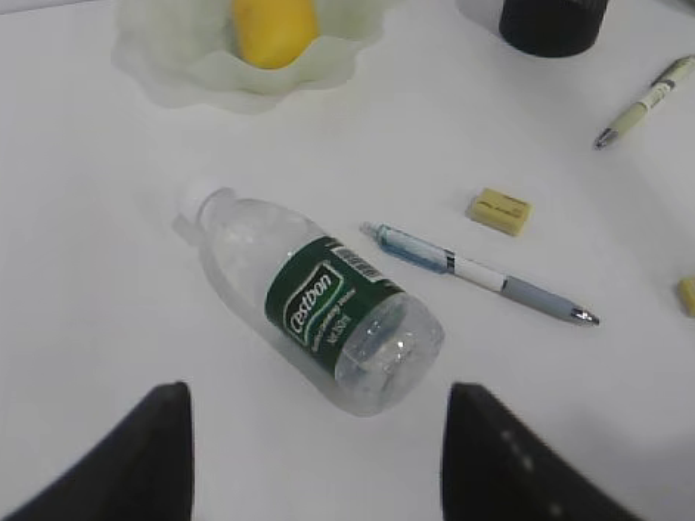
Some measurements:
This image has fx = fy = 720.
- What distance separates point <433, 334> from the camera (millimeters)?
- It's 369 mm away.
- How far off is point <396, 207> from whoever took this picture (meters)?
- 0.478 m from the camera.
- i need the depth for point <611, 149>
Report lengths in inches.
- Close to 20.3 in.
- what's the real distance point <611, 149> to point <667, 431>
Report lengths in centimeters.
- 21.1 cm or so.
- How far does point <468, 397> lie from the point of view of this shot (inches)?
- 4.4 in, roughly.
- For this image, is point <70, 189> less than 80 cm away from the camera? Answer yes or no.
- yes
